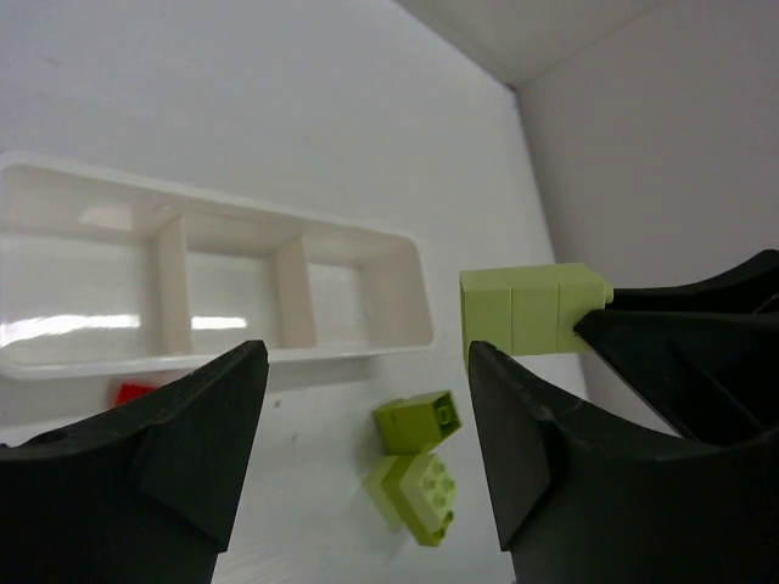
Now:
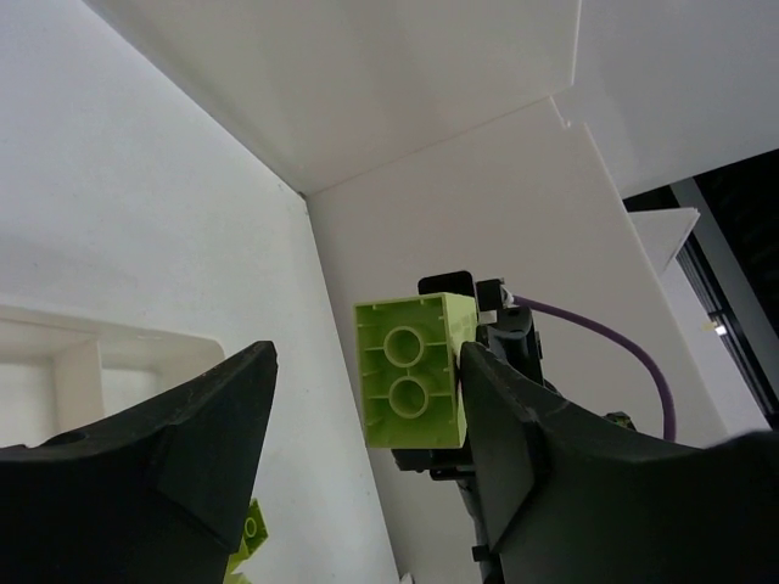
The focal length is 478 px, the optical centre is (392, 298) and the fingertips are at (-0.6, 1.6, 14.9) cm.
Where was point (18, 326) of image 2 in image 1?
[242, 223]
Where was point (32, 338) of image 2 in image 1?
[257, 234]
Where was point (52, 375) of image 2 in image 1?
[274, 267]
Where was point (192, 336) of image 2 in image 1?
[386, 232]
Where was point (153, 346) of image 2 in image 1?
[354, 243]
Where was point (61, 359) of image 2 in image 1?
[278, 255]
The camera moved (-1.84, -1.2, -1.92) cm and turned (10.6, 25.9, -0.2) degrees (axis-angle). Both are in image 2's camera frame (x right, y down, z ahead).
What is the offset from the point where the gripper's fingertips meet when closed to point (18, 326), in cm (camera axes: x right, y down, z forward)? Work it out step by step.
In image 1: (242, 223)
Lens distortion: small
Corrected for the turn = (242, 223) rotated by (-10.6, -25.9, 0.2) degrees = (-54, 303)
Shift in x = -54 − 18 = -72 px
Pixels from centre = -54 − 392 = -446 px
Depth = (focal length × move right − pixels from centre × move ahead) / shift = (478 × (-1.84) − (-446) × (-1.92)) / (-72) = (-879.52 − 856.32) / (-72) = -1735.84 / (-72) = 24.1 cm
Right of the camera ≈ -19.1 cm
Down from the camera ≈ 1.4 cm
From the fingertips = (right, down, depth) − fingertips = (-19.1, 1.4, 24.1) − (-0.6, 1.6, 14.9) = (-18.5, -0.2, 9.2) cm
Between the fingers? no
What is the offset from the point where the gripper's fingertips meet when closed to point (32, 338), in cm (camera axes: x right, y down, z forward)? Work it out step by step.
In image 1: (257, 234)
Lens distortion: too large to triangulate
Depth by eye ≈ 26.9 cm
Right of the camera ≈ -20.6 cm
Down from the camera ≈ 2.3 cm
From the fingertips = (right, down, depth) − fingertips = (-20.6, 2.3, 26.9) − (-0.6, 1.6, 14.9) = (-20.0, 0.7, 12.0) cm
Between the fingers? no
